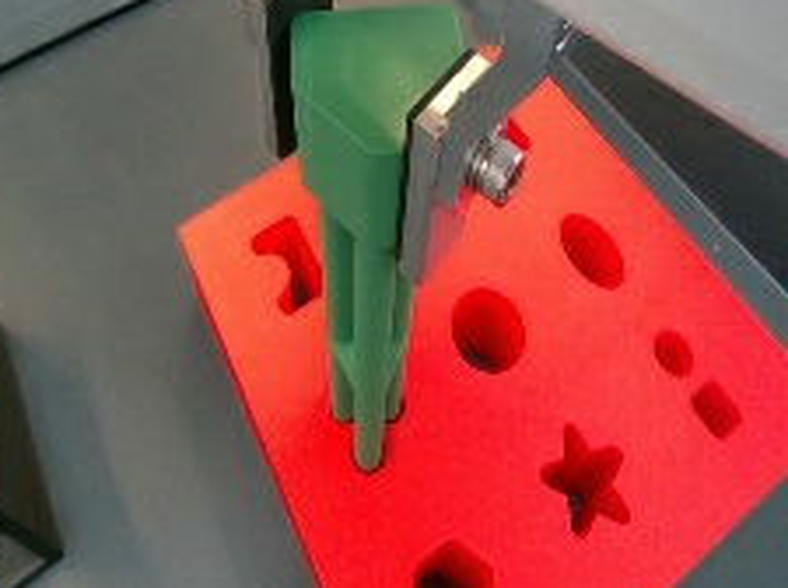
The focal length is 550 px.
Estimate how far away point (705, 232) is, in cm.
34.0
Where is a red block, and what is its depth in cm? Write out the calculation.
Position in the image: (590, 407)
Edge pixels: (283, 499), (746, 308)
Apparent span = sqrt((746 - 283)^2 + (499 - 308)^2) = 501 px
Actual span: about 23.1 cm
Depth = focal length * actual span / apparent span = 550 * 23.1 / 501 = 25.4 cm
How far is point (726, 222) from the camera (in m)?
0.338
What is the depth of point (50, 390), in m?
0.306
